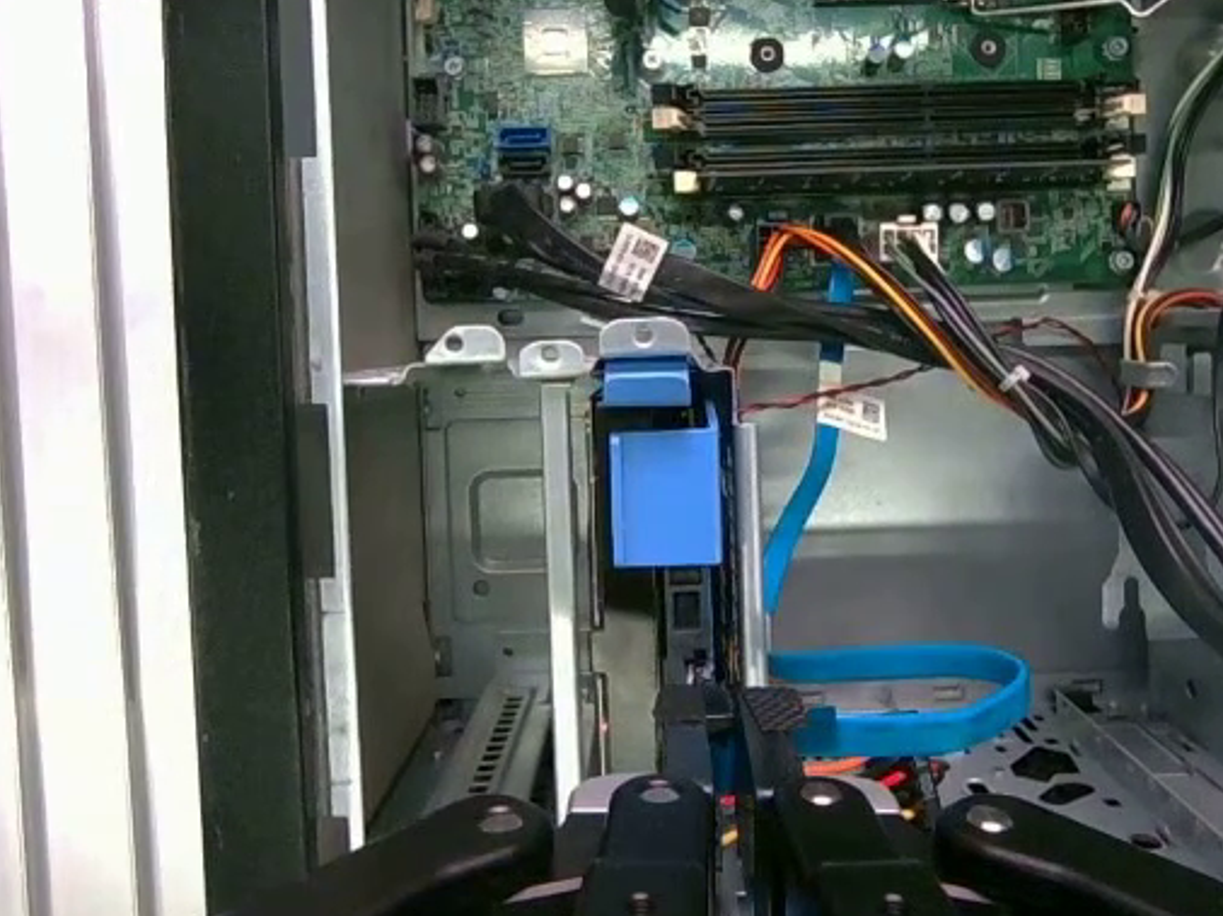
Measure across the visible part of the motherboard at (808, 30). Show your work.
Real span: about 24.6 cm
Opposite edges: (409, 30), (1132, 30)
Apparent span = 1132 - 409 = 723 px
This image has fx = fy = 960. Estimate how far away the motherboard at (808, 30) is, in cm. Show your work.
Distance from the camera = focal length * real span / apparent span = 960 * 24.6 / 723 = 32.7 cm
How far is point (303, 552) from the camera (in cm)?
17.3
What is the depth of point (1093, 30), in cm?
32.5
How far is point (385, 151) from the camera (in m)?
0.291
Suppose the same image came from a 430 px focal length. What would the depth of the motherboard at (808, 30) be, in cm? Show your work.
Distance from the camera = focal length * real span / apparent span = 430 * 24.6 / 723 = 14.6 cm
